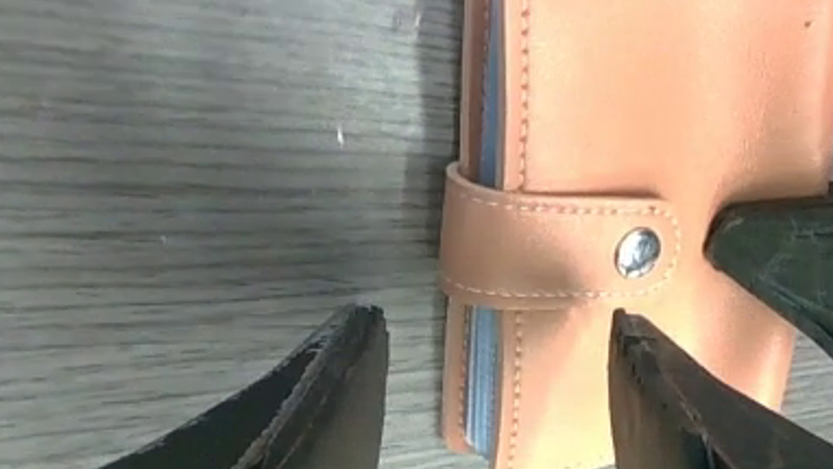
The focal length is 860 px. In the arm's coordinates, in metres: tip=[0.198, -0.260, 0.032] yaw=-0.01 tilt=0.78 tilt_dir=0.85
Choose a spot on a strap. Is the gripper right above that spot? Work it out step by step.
Strap: pixel (515, 249)
Going straight down, the gripper lands at: (471, 319)
Offset right in the image ≈ 0.005 m
Offset up in the image ≈ 0.015 m
Image right, in the arm's axes = (cos(yaw), sin(yaw)) = (cos(-0.01), sin(-0.01)) = (1.000, -0.010)
Image up, in the arm's axes = (-sin(yaw), cos(yaw)) = (0.010, 1.000)
Move = offset right × image right + offset up × image up = 0.005 × (1.000, -0.010) + 0.015 × (0.010, 1.000) = (0.005, 0.015) m
New position = tip + move = (0.198, -0.260) + (0.005, 0.015) = (0.203, -0.245) m
Length of the move = √(0.005² + 0.015²) = 0.016 m
Lined up (within 0.02 m)? 0.016 < 0.02, so yes
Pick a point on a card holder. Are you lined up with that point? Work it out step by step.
Card holder: pixel (655, 75)
Going straight down, the gripper lands at: (471, 319)
Offset right in the image ≈ 0.033 m
Offset up in the image ≈ 0.043 m
Image right, in the arm's axes = (cos(yaw), sin(yaw)) = (cos(-0.01), sin(-0.01)) = (1.000, -0.010)
Image up, in the arm's axes = (-sin(yaw), cos(yaw)) = (0.010, 1.000)
Move = offset right × image right + offset up × image up = 0.033 × (1.000, -0.010) + 0.043 × (0.010, 1.000) = (0.033, 0.043) m
New position = tip + move = (0.198, -0.260) + (0.033, 0.043) = (0.231, -0.217) m
Length of the move = √(0.033² + 0.043²) = 0.054 m
Lined up (within 0.02 m)? 0.054 ≥ 0.02, so no
